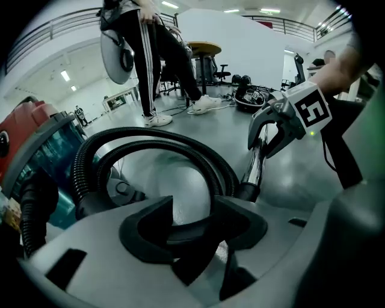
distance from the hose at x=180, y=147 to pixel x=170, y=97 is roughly one thousand seven hundred twenty-four millimetres
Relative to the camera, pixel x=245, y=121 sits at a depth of six hundred twelve millimetres.
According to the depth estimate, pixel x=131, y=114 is one thousand one hundred seventy-one millimetres from the camera.
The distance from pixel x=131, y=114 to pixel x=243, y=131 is one thousand four hundred sixty-seven millimetres.
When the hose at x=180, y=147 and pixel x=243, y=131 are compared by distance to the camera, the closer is the hose at x=180, y=147.
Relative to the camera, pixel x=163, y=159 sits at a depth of four hundred twenty millimetres.
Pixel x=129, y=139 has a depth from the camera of six hundred twenty-four millimetres.
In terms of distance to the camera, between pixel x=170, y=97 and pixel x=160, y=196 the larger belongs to pixel x=170, y=97.
